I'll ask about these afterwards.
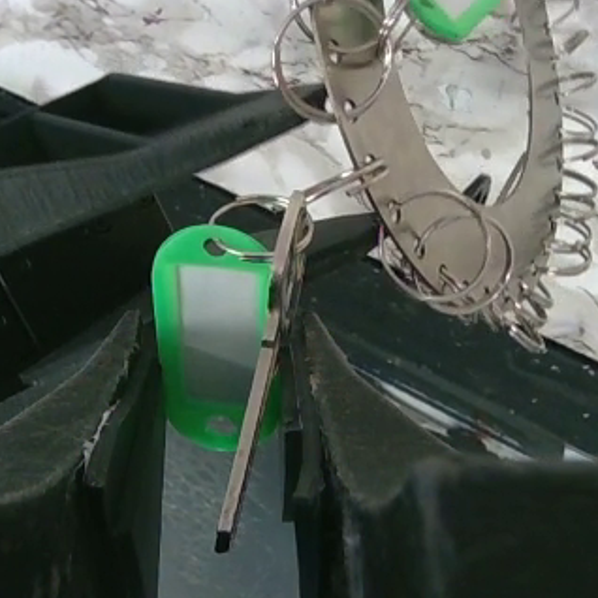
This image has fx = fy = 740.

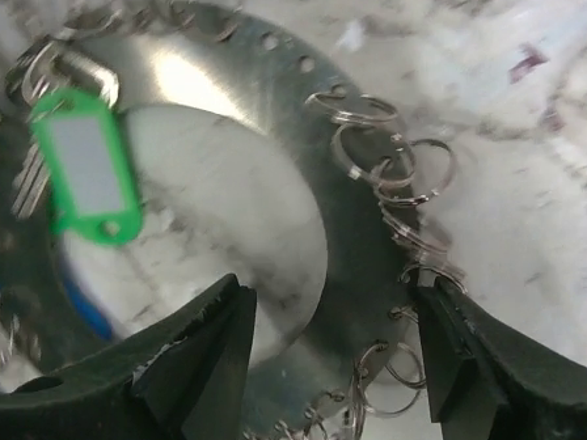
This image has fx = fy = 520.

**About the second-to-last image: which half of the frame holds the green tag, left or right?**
left

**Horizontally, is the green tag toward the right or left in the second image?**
left

